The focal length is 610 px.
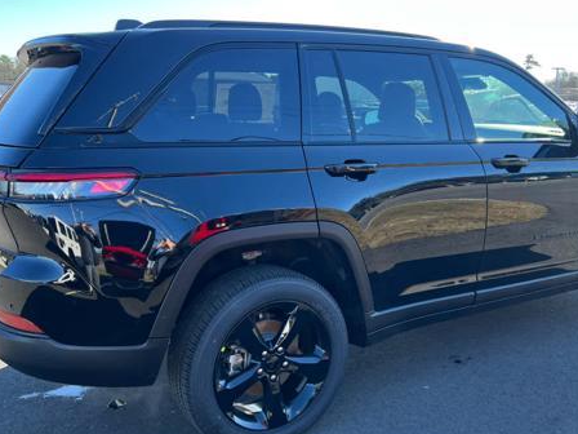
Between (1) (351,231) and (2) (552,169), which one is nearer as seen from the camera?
(1) (351,231)

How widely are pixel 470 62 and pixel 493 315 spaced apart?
6.52 feet

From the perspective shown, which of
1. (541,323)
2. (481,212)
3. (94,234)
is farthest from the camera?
(541,323)

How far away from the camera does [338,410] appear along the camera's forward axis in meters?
3.21

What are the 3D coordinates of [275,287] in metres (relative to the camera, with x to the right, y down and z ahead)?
(-0.06, 0.31, 2.72)

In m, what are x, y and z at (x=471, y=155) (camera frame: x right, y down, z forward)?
(1.02, -0.34, 3.32)

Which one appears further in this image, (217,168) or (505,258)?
(505,258)

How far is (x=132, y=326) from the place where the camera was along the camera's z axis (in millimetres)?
2505

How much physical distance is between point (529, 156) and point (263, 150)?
1745 millimetres

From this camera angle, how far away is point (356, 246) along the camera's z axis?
2921 mm

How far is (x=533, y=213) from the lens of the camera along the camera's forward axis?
11.7ft

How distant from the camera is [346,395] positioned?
132 inches

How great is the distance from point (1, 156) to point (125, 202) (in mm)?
569

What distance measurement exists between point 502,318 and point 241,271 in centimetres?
251

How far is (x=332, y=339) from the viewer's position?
293cm

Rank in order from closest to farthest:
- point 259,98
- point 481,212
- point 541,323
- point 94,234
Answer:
point 94,234 < point 259,98 < point 481,212 < point 541,323

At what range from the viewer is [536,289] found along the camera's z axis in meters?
3.75

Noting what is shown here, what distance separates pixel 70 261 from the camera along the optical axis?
7.84ft

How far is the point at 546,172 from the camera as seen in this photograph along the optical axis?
11.8 ft

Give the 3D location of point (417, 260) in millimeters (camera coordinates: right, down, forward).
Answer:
(682, 230, 3184)

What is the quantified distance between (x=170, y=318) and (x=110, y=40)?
3.93ft

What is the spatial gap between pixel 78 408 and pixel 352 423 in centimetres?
145
